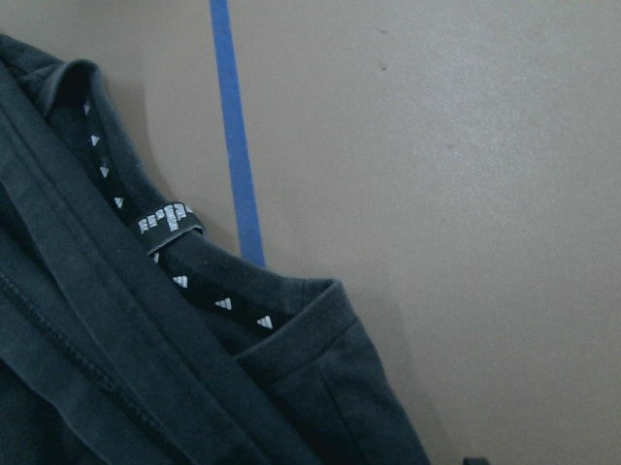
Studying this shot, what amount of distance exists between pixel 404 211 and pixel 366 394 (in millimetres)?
72

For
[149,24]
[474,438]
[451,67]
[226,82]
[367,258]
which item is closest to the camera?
[474,438]

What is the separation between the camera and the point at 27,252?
0.197 metres

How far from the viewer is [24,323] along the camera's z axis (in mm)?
180

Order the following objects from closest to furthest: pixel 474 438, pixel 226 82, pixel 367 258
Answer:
pixel 474 438 → pixel 367 258 → pixel 226 82

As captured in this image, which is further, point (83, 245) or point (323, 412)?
point (83, 245)

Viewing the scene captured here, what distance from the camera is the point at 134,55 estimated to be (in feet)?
0.802

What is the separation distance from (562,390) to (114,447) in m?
0.155

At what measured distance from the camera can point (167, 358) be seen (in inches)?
6.21

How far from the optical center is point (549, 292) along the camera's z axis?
0.517ft

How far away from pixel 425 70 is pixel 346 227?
81 millimetres

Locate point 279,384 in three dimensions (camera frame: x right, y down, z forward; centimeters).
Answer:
(-1.1, 5.4, 15.7)

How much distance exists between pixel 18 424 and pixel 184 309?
0.081m

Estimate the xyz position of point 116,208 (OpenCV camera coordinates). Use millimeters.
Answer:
(-90, -10, 208)

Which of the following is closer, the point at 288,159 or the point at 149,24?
the point at 288,159

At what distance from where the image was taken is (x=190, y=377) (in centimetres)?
15.5

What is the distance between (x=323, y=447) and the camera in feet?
0.488

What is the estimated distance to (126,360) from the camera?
161mm

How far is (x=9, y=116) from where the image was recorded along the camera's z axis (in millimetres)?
227

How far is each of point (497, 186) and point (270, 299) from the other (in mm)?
99

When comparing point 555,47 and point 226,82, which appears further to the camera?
point 226,82

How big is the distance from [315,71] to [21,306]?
0.536ft

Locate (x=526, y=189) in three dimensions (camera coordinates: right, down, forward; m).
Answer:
(0.082, -0.016, 0.172)
